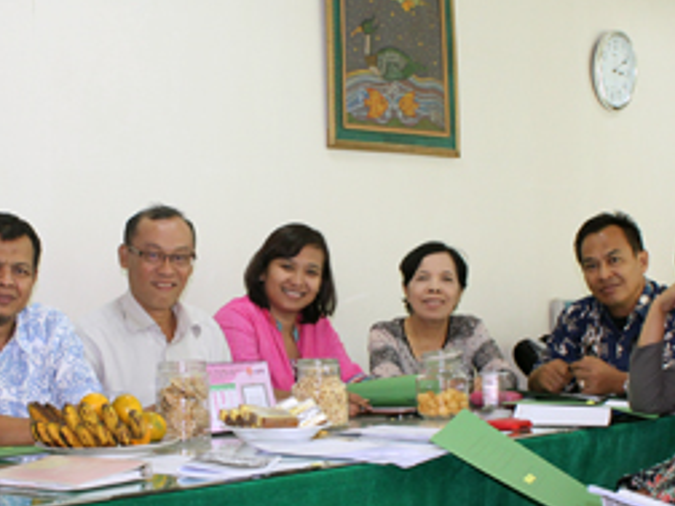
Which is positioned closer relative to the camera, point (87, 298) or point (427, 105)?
point (87, 298)

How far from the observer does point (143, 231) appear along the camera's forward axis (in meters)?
3.18

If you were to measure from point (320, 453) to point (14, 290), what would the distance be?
98 centimetres

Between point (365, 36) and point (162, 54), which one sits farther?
point (365, 36)

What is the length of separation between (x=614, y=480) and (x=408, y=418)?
499mm

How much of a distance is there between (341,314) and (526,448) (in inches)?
93.1

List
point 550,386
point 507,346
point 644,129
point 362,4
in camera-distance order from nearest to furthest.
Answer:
1. point 550,386
2. point 362,4
3. point 507,346
4. point 644,129

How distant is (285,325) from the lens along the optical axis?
11.9ft

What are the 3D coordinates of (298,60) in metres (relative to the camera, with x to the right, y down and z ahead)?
(-0.15, -0.75, 4.45)

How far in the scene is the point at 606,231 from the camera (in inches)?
153

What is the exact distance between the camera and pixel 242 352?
346 centimetres

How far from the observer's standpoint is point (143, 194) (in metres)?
3.85

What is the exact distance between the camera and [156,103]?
3.91m

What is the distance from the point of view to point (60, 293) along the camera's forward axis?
3.61 m

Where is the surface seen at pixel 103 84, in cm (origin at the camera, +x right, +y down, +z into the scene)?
(-77, -56, 373)

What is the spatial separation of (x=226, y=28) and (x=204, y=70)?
0.20 meters

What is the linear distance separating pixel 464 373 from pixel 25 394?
1.11 meters

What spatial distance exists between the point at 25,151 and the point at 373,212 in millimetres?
1713

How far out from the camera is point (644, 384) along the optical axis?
2.98 metres

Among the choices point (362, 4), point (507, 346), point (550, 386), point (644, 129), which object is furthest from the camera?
point (644, 129)

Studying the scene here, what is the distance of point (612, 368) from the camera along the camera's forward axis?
3.58 metres

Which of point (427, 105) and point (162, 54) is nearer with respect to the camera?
point (162, 54)

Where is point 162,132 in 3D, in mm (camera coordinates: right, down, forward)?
(-607, -416, 3921)
